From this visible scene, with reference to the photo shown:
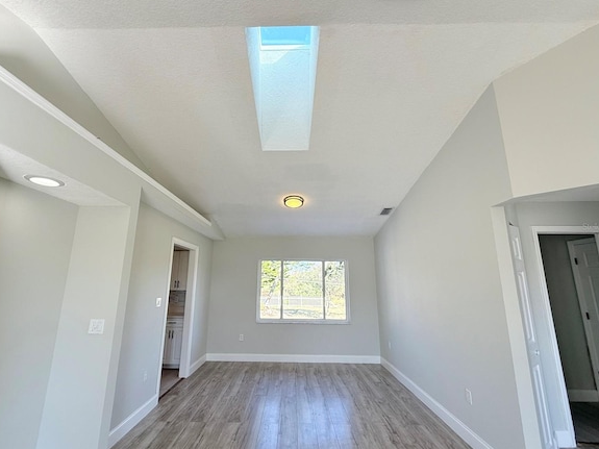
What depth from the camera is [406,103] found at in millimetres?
2311

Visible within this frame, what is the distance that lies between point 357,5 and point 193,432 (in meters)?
3.72

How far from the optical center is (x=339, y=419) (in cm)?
297

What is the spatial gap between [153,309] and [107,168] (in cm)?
183

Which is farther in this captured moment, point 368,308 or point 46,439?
point 368,308

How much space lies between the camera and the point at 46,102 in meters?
1.52

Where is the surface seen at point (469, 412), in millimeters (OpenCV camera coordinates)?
(1527, 1696, 2488)

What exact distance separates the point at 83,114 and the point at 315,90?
1856 millimetres

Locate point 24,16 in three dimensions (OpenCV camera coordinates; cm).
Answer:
(-165, -125, 154)

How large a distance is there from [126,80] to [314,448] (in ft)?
11.3

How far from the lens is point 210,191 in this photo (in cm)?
370

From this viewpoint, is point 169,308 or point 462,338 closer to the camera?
point 462,338

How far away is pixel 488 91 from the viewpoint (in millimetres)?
2176

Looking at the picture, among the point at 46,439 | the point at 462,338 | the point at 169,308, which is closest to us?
the point at 46,439

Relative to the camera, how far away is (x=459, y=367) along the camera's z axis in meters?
2.62

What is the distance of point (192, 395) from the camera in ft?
11.5

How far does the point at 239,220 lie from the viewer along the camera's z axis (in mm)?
4874

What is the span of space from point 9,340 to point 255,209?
10.2 feet

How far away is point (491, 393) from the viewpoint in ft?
7.26

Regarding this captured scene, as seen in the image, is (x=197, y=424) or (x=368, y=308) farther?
(x=368, y=308)

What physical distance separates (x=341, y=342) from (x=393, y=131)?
168 inches

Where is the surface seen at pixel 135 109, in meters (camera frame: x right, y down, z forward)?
(-1.41, -0.98, 2.25)

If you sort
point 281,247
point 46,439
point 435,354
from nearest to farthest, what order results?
point 46,439, point 435,354, point 281,247
